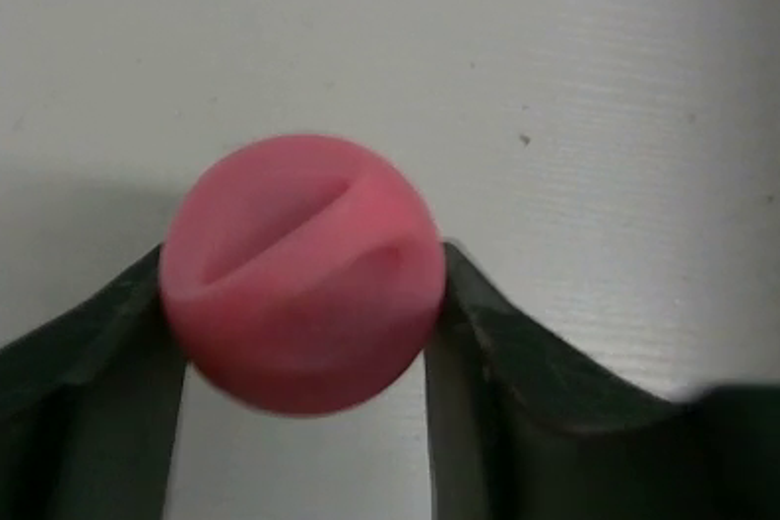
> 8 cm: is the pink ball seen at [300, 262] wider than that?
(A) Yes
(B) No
B
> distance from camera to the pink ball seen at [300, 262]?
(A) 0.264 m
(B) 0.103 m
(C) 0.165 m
B
